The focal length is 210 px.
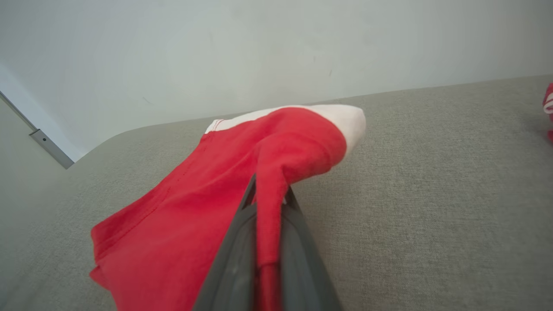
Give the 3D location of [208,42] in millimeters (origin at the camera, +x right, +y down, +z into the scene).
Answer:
(-162, -305, 497)

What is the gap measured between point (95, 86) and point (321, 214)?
0.82 m

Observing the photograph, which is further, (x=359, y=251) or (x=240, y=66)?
(x=240, y=66)

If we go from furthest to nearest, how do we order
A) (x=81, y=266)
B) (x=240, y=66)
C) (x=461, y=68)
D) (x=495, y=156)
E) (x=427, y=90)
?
(x=240, y=66), (x=461, y=68), (x=427, y=90), (x=81, y=266), (x=495, y=156)

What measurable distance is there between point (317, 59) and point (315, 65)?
12 millimetres

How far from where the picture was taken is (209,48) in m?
0.51

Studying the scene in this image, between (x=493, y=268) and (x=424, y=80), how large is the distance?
1.432ft

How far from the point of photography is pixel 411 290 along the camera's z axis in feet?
0.41

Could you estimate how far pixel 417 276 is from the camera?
0.416ft

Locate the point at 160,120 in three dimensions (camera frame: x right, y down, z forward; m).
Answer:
(-0.368, -0.163, 0.672)

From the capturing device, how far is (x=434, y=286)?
0.12 meters

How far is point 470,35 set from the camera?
363mm

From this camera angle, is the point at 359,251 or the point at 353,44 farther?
the point at 353,44

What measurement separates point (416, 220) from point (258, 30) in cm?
47.7

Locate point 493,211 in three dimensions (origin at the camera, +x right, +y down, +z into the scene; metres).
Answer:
(0.149, 0.028, 0.139)

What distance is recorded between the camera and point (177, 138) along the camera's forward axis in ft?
1.27

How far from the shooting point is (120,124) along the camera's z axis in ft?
2.35

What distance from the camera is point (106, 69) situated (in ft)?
1.97

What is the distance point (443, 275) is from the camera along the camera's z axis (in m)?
0.12

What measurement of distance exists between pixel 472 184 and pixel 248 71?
49.0cm

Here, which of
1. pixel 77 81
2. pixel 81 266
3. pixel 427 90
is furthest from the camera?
pixel 77 81

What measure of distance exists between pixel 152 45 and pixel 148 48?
18 millimetres
